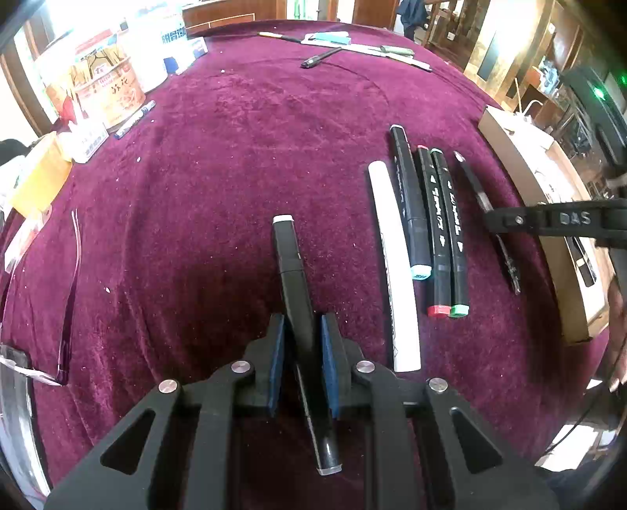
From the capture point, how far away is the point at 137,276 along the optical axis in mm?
133

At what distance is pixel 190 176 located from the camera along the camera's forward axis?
16.8cm

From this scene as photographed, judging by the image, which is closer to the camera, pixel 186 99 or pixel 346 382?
pixel 346 382

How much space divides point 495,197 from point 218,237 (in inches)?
9.96

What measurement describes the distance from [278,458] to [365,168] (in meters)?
0.20

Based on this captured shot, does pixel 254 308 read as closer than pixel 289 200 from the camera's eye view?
Yes

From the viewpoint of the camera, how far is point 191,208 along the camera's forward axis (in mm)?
156

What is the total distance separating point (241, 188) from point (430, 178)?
0.464 ft

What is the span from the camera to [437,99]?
0.25m

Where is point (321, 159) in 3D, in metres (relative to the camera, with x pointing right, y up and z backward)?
(0.016, 0.077, -0.179)

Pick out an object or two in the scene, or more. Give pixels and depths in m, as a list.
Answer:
- maroon velvet tablecloth (234, 156): 0.177 m
- black white-capped marker (292, 270): 0.127 m

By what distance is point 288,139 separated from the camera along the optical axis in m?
0.19

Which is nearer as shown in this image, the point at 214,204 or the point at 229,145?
the point at 214,204

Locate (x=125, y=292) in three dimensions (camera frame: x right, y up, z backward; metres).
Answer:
(-0.116, -0.022, -0.127)

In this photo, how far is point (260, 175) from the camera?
16.9 centimetres

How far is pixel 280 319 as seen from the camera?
11.3 centimetres

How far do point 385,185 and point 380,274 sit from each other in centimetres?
6.2

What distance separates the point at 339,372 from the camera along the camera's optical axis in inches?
3.02
